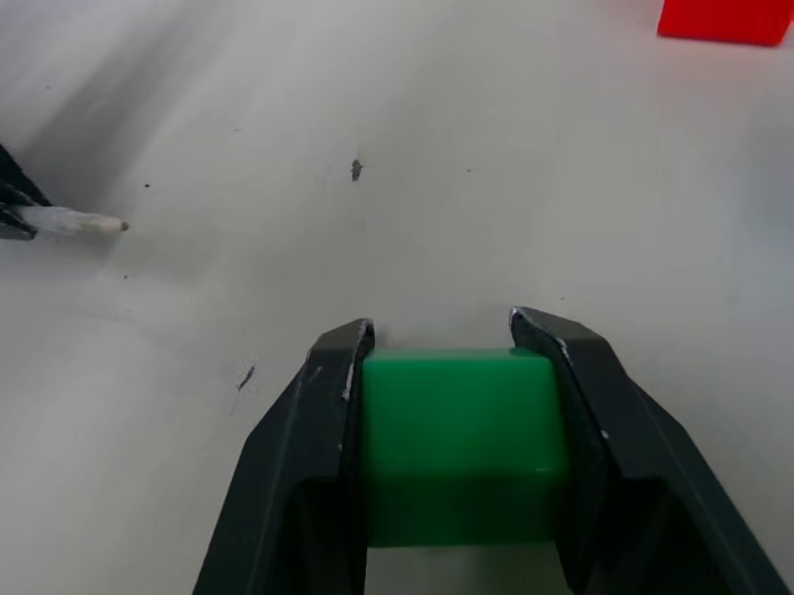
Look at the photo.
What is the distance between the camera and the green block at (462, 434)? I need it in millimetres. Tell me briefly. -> The estimated depth of the green block at (462, 434) from the camera is 66 millimetres.
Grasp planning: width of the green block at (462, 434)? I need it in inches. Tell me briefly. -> The green block at (462, 434) is approximately 1.1 inches in width.
